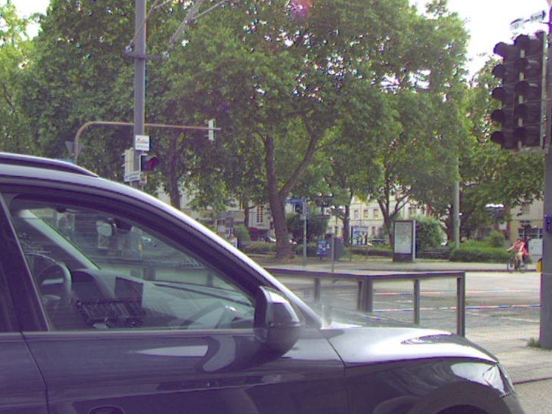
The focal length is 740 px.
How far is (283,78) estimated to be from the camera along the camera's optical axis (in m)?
35.2

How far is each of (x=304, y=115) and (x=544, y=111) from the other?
36.0 meters

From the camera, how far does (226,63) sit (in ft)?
114

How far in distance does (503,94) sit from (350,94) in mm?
27140

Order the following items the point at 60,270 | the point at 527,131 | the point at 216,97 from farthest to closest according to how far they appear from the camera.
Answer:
the point at 216,97 > the point at 527,131 > the point at 60,270

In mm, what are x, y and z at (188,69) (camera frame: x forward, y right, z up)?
(36166, -4304, 6419)

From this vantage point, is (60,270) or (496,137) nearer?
(60,270)

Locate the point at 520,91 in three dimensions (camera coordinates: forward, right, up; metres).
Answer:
(9.93, 2.89, 1.36)

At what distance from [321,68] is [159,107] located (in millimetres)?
9184

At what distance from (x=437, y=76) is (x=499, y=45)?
1438 inches

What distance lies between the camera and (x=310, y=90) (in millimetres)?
37843

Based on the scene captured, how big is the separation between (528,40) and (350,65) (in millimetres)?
28360

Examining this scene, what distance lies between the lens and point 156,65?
133 ft

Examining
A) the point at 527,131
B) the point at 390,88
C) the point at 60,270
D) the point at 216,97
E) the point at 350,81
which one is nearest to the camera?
the point at 60,270

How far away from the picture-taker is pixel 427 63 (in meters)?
44.4

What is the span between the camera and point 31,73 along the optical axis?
41390mm

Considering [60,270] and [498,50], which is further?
[498,50]

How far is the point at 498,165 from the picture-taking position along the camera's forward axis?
79654 millimetres

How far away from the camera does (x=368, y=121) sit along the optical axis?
1490 inches

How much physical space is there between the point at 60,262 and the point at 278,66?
34523 millimetres

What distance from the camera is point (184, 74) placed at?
1406 inches

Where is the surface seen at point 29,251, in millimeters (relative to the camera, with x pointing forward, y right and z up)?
(3637, -1256, -222)

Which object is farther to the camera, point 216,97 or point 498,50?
point 216,97
